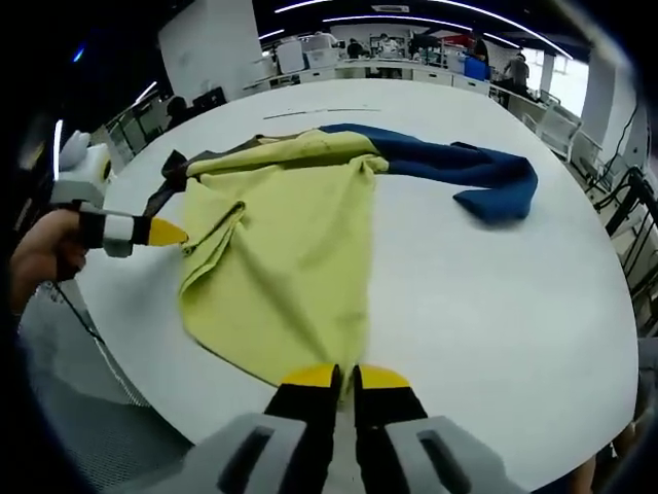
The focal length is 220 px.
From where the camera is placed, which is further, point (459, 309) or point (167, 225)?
point (167, 225)

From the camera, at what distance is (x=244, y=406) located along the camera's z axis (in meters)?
0.11

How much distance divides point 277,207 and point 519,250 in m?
0.23

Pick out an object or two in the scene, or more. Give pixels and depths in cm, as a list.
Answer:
- blue sleeve [463,171]: 20.7 cm
- yellow garment [287,257]: 14.8 cm

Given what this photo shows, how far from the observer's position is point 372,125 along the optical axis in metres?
0.32

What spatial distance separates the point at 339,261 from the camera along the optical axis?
0.503 ft

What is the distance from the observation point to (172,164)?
0.29m

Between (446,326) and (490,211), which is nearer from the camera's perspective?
(446,326)

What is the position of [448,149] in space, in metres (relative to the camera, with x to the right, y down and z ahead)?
(0.126, -0.132, 0.206)

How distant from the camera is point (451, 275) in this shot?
0.477 feet

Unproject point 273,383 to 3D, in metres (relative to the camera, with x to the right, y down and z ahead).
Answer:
(-0.040, 0.073, 0.113)

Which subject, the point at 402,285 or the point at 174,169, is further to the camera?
the point at 174,169

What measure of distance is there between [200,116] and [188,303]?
1365mm

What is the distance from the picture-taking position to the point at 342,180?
0.20m

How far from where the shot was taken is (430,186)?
0.679 ft

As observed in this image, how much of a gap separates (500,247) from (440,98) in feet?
1.97

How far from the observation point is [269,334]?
128 millimetres

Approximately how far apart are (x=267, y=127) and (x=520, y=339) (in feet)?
1.76
